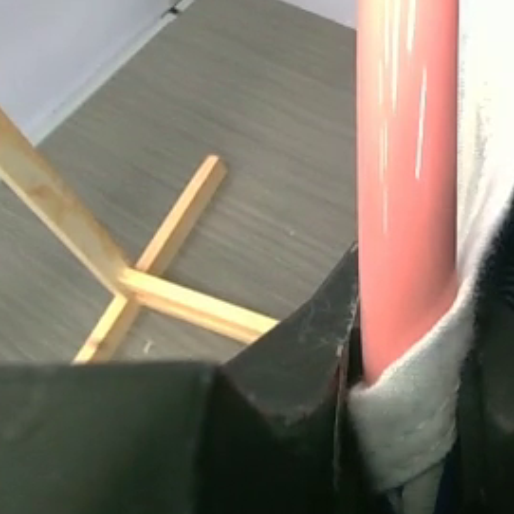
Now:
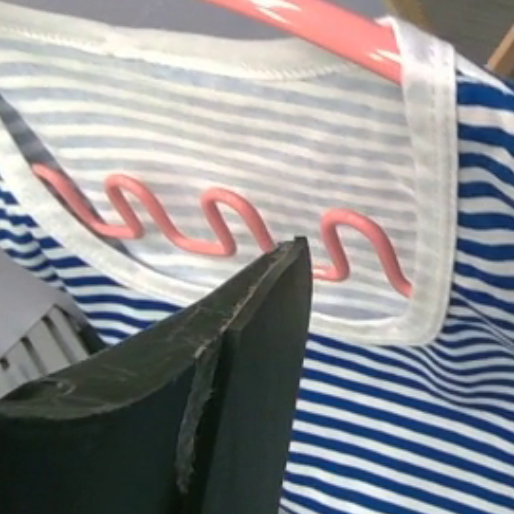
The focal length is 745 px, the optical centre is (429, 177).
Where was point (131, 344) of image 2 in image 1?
on the gripper
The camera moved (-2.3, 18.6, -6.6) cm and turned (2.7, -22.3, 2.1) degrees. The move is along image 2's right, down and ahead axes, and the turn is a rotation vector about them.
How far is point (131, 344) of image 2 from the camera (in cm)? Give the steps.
Same point in image 1: it moves with the camera, so can't triangulate
Depth ≈ 9.2 cm
